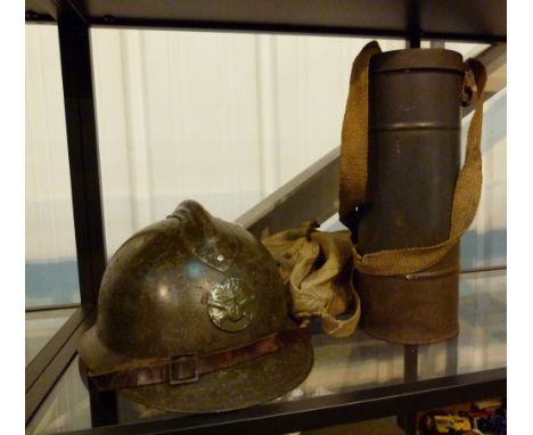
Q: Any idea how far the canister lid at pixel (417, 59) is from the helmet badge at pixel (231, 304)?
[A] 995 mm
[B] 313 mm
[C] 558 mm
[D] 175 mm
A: [B]
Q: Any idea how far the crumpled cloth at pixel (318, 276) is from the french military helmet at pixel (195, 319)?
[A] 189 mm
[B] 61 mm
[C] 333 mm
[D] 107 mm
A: [A]
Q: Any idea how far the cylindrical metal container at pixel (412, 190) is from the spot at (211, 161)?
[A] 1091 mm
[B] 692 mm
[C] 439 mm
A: [C]
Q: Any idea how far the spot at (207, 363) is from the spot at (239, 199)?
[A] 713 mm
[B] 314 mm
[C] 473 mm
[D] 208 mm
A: [C]
